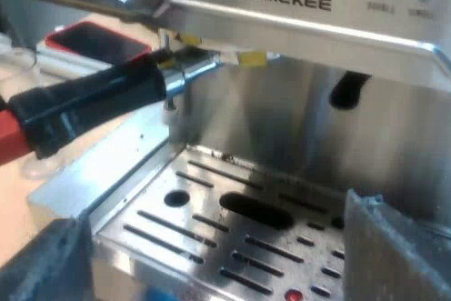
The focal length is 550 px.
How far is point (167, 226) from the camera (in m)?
0.38
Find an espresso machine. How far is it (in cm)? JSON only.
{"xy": [291, 8], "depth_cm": 20.5}
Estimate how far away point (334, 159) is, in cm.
38.4
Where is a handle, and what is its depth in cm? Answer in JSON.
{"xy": [91, 104], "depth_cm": 27.9}
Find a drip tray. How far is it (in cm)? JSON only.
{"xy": [209, 272], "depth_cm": 34.7}
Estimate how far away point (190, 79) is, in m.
0.31
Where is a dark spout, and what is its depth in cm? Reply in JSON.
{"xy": [345, 90], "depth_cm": 26.7}
